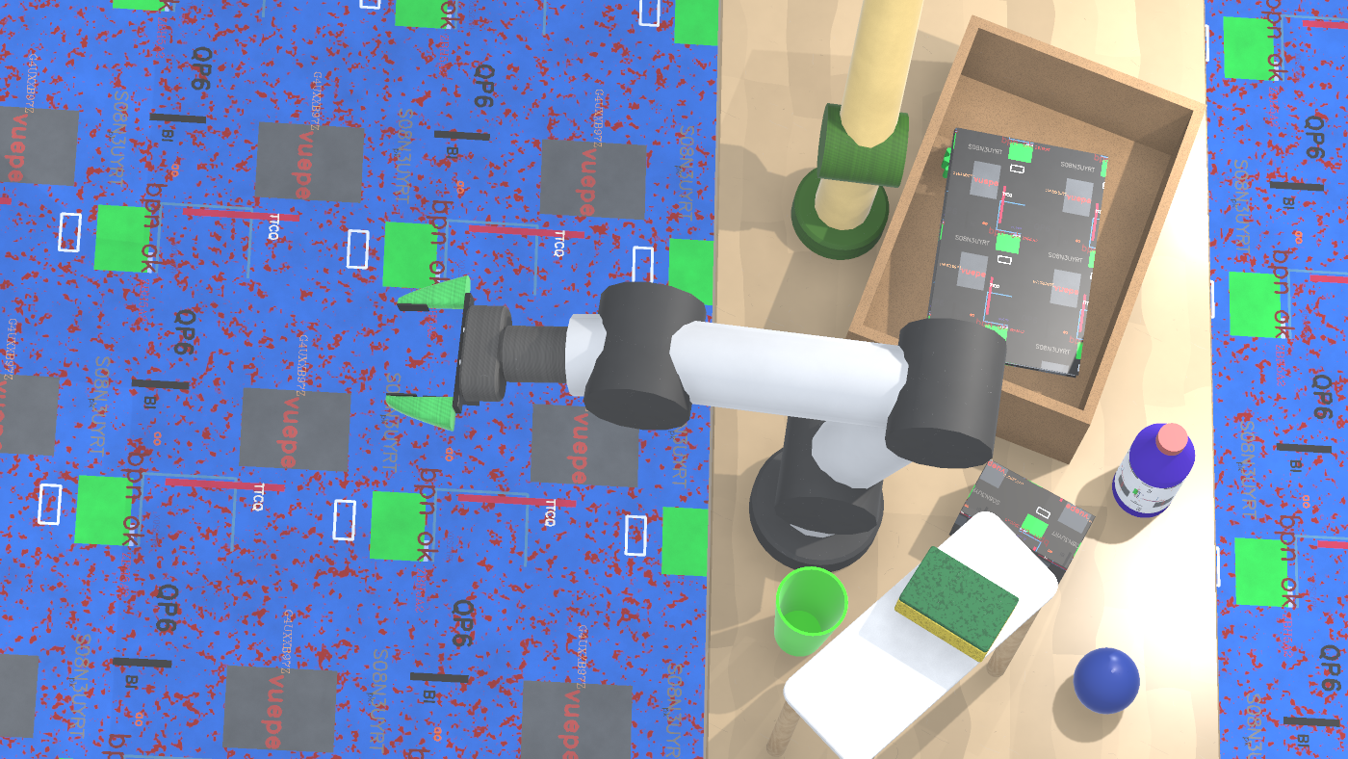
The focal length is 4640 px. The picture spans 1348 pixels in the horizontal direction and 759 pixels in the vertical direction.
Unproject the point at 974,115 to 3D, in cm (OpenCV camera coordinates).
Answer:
(31.7, -27.8, 489.0)

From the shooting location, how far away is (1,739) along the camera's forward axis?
533.8 cm

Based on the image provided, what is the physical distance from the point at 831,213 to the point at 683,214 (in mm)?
904

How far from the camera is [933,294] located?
4.745m

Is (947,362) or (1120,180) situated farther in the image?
(1120,180)

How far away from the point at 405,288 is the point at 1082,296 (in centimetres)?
110.4

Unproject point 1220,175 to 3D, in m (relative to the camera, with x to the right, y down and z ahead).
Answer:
(0.676, -0.252, 5.746)

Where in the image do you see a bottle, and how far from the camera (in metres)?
(1153, 469), 4.645 metres

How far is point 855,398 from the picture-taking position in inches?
171.23

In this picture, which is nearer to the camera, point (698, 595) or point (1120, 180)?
point (1120, 180)

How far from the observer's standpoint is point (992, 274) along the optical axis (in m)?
4.758

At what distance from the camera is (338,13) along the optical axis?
570.2cm

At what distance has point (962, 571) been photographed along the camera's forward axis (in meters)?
4.418

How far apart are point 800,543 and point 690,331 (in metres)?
0.360

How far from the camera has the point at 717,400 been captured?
14.422 feet

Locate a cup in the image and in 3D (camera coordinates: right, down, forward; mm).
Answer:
(808, 610), at (135, 232, 4671)

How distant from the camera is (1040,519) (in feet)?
15.290

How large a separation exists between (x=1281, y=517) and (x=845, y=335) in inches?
39.31

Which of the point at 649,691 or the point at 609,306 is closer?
the point at 609,306
